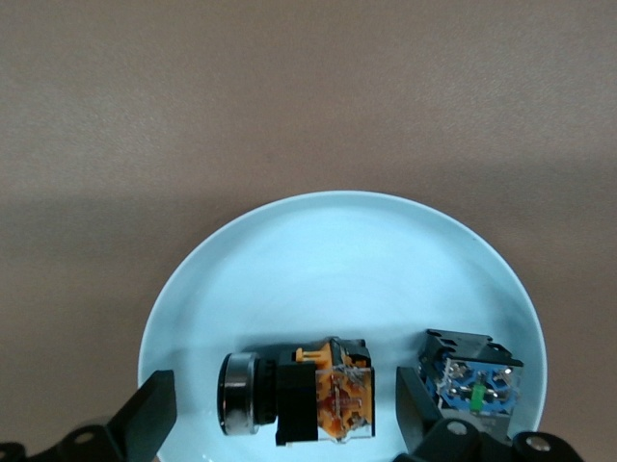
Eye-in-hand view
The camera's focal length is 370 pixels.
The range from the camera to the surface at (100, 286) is 178 millimeters.
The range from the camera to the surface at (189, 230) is 173 millimeters.
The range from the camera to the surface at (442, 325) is 178 millimeters.
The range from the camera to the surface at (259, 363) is 170 millimeters.
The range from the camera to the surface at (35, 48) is 158 millimeters.
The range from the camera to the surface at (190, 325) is 178 millimeters.
